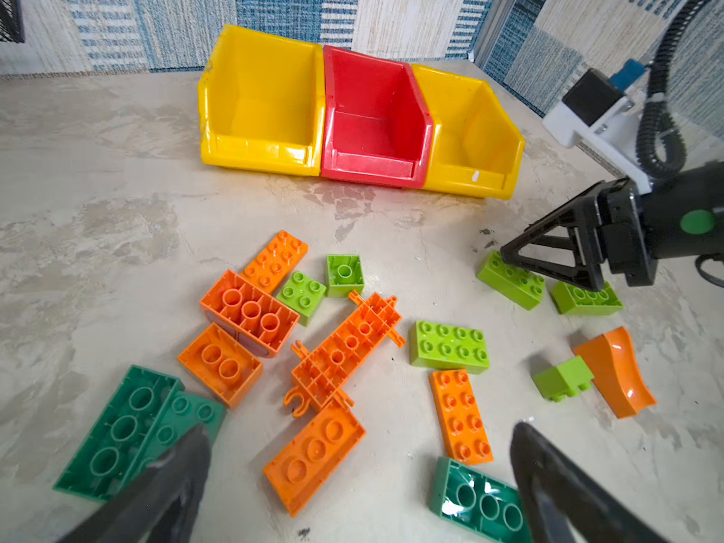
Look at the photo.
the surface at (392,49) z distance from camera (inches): 24.0
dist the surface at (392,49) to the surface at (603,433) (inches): 26.3
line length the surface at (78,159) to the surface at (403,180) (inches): 13.3
